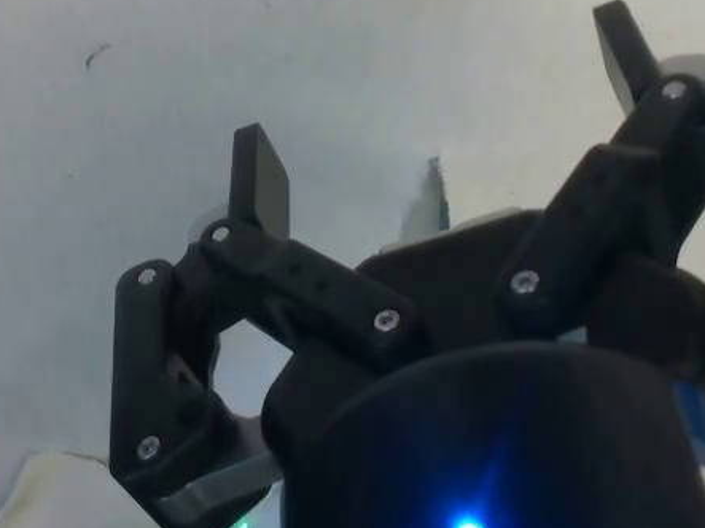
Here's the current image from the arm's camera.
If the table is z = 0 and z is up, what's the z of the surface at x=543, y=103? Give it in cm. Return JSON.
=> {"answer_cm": 0.0}
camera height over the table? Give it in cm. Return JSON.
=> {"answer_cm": 36.2}
